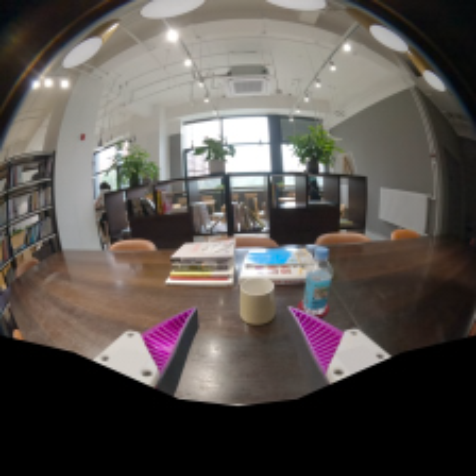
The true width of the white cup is 7 cm.
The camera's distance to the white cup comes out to 39 cm.
